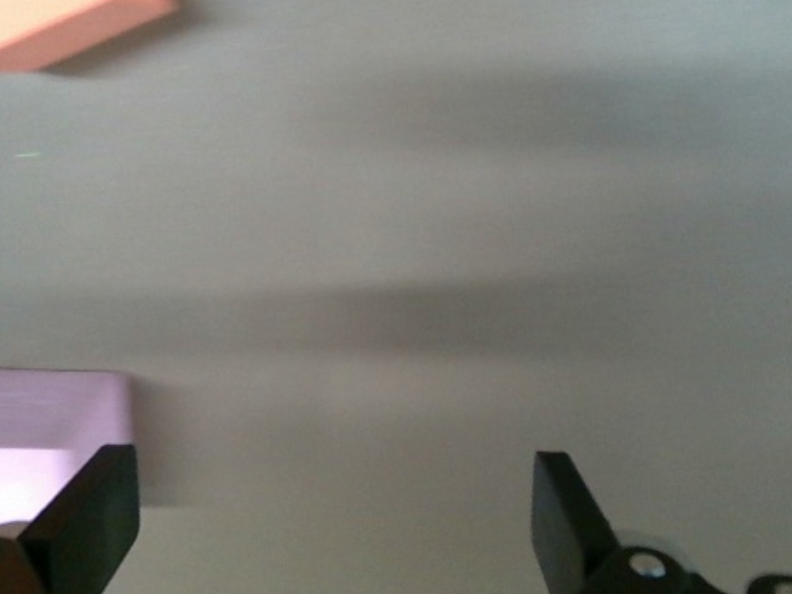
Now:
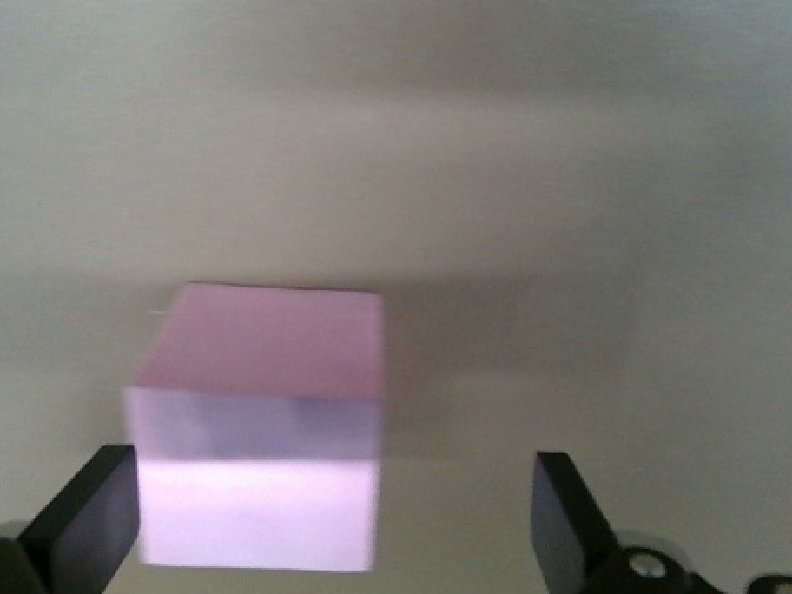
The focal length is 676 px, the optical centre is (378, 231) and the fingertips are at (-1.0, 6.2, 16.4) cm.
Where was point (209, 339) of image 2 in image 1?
out of view
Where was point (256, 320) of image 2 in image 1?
[10, 394]
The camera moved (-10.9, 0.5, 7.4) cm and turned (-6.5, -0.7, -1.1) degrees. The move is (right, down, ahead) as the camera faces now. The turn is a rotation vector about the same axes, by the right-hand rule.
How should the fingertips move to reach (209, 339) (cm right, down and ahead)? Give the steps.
Same point in image 1: out of view, so can't triangulate
Depth by eye ≈ 19.1 cm
Right of the camera = (x - centre x) * depth / focal length = (209 - 378) * 19.1 / 676 = -4.8 cm
Down from the camera = (y - centre y) * depth / focal length = (339 - 231) * 19.1 / 676 = 3.1 cm
Offset = (right, down, depth) - fingertips = (-4.8, 3.1, 19.1) - (-1.0, 6.2, 16.4) = (-3.8, -3.1, 2.7) cm
Between the fingers? no
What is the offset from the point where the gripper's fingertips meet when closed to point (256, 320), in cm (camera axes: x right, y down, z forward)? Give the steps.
Same point in image 1: (10, 394)
Lens distortion: small
Without the rotation = (10, 394) rotated by (6.5, 0.7, 1.1) degrees = (26, 307)
Disparity in x = 26 - 256 = -230 px
Pixels from centre = 26 - 378 = -352 px
Depth = (focal length * move right - pixels from centre * move ahead) / disparity = (676 * (-10.9) - (-352) * 7.4) / (-230) = (-7368.4 - (-2604.8)) / (-230) = -4763.6 / (-230) = 20.7 cm
Right of the camera = (x - centre x) * depth / focal length = (256 - 378) * 20.7 / 676 = -3.7 cm
Down from the camera = (y - centre y) * depth / focal length = (320 - 231) * 20.7 / 676 = 2.7 cm
Offset = (right, down, depth) - fingertips = (-3.7, 2.7, 20.7) - (-1.0, 6.2, 16.4) = (-2.7, -3.5, 4.3) cm
Between the fingers? no
